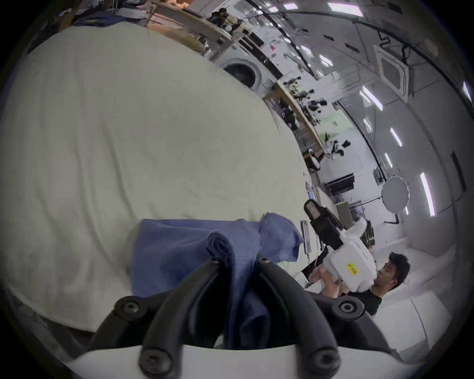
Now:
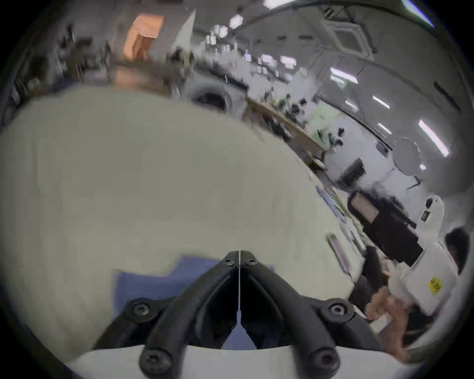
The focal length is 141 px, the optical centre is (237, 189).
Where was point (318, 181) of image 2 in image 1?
[309, 178]
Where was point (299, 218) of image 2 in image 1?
[287, 201]
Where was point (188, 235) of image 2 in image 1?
[221, 187]
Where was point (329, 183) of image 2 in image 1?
[317, 183]
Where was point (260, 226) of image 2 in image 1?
[262, 196]
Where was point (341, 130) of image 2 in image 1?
[347, 143]
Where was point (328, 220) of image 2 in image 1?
hidden
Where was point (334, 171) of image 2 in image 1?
[325, 175]
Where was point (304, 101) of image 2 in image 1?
[324, 102]
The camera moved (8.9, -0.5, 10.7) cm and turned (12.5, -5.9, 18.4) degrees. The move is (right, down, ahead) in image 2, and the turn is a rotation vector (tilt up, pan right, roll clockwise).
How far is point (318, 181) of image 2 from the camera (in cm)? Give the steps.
In image 1: (309, 178)
Lens distortion: too large to triangulate
Depth by eye ≈ 88.7 cm
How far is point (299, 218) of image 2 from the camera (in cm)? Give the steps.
In image 1: (287, 201)
Lens distortion: too large to triangulate
Depth by eye ≈ 41.9 cm
